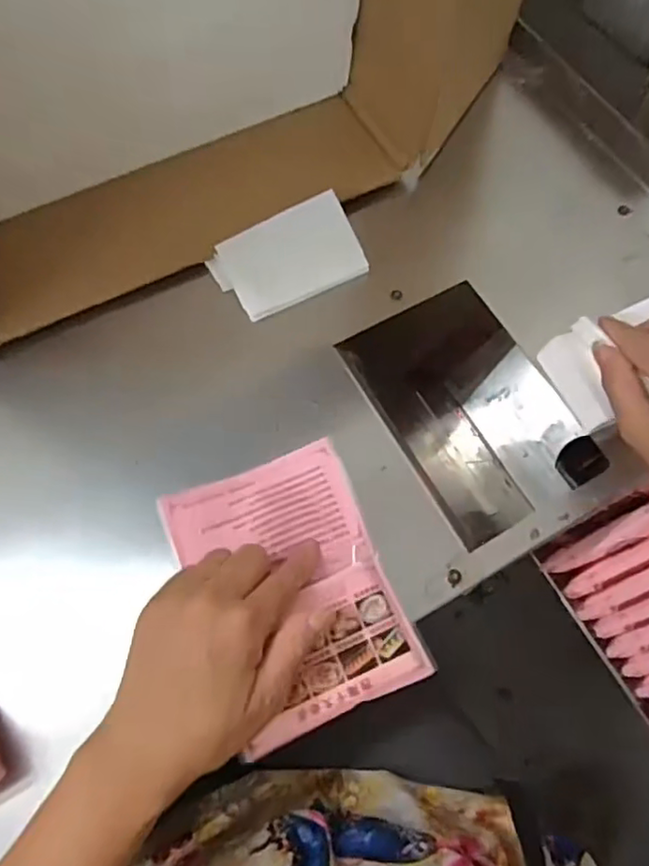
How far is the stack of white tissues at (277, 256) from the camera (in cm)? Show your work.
Edge pixels: (222, 290), (353, 228)
True size ~ 11.0 cm
Size in pixels = sqrt((353 - 222)**2 + (290 - 228)**2) = 145 px
Focal length ~ 620 px
Depth = focal length * true size / size in pixels = 620 * 11.0 / 145 = 47.0 cm
